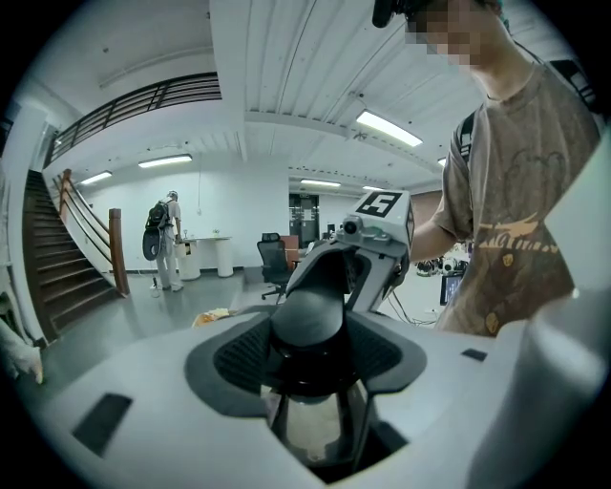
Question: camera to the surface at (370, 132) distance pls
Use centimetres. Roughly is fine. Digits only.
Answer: 211

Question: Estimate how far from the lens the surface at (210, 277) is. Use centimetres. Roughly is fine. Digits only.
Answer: 242

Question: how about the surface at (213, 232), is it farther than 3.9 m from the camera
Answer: no

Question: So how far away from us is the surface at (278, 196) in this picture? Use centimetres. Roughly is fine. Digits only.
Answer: 315

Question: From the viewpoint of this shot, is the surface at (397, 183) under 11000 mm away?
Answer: yes

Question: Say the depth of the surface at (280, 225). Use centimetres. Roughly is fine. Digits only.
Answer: 323

